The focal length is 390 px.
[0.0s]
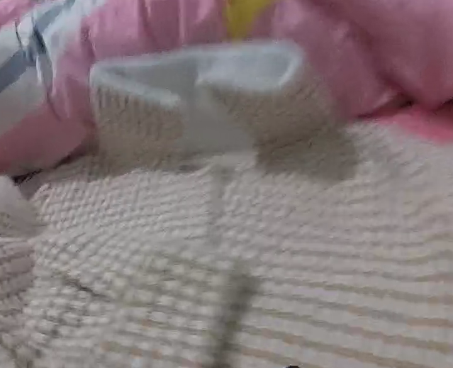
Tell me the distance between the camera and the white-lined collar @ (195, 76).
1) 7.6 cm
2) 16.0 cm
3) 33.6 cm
3)
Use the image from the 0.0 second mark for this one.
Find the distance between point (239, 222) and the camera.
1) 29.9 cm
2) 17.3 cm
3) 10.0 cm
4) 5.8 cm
1)
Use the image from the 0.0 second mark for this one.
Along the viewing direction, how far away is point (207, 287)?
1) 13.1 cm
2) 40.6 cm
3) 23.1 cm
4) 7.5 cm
3)
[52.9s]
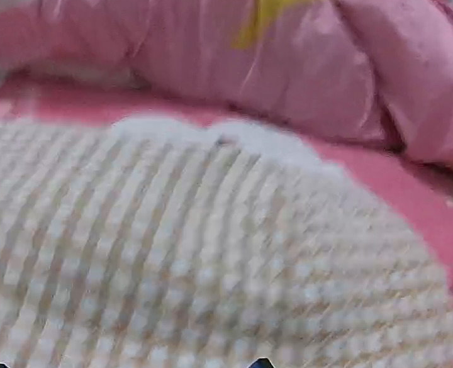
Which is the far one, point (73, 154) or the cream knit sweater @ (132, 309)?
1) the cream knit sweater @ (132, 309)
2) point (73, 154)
2)
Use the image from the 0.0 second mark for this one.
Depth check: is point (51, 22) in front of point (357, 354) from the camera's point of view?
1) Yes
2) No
2)
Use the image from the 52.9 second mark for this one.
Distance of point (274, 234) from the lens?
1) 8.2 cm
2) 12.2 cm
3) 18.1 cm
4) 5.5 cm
3)
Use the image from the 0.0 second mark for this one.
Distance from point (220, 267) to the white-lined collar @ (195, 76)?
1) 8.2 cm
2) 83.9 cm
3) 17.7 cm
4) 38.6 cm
3)
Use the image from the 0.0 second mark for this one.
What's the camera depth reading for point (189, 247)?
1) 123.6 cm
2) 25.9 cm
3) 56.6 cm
2)
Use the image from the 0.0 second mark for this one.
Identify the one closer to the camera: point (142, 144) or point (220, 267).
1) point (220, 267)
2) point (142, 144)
1)
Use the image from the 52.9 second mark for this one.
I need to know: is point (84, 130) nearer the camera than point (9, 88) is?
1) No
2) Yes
2)
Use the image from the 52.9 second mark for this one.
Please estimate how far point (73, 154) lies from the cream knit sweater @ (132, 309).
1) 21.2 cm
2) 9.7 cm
2)
